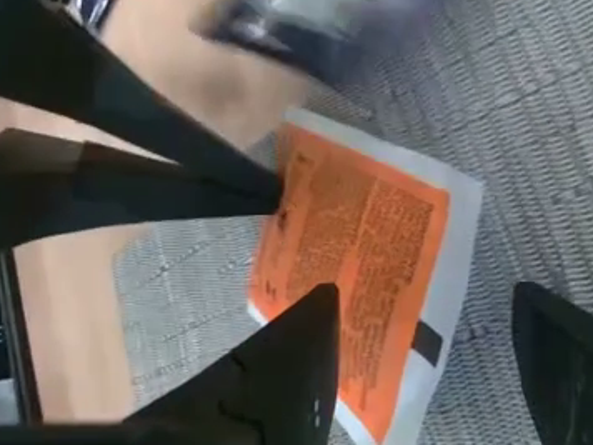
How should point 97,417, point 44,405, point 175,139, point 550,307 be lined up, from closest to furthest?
point 550,307
point 175,139
point 97,417
point 44,405

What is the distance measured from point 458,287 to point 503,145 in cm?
3.1

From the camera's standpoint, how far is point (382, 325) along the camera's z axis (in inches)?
4.92

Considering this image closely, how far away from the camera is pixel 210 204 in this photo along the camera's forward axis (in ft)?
0.480

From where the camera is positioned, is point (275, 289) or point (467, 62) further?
point (275, 289)

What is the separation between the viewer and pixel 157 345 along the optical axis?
214 mm

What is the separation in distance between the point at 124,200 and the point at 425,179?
0.072m

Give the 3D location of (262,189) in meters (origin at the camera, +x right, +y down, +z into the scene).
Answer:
(-0.008, -0.009, 0.149)

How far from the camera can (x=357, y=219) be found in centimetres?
13.1

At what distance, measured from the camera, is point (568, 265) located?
0.301 feet

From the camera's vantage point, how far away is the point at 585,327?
7.6 cm

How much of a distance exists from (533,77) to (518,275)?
0.039 m

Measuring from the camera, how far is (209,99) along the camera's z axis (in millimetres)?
182

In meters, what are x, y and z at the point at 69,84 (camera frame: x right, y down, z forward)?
(-0.046, -0.029, 0.120)

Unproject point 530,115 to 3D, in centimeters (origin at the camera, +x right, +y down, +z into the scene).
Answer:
(4.5, -2.1, 9.7)

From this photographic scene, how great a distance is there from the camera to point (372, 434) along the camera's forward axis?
0.130m

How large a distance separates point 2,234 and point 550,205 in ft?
0.372

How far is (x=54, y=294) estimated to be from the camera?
11.74 inches

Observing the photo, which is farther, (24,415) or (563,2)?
(24,415)

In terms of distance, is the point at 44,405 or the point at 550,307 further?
the point at 44,405

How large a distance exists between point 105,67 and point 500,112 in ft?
0.275

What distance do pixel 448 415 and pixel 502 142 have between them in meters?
0.060

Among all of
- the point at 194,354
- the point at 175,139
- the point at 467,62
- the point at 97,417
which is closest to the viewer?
the point at 467,62
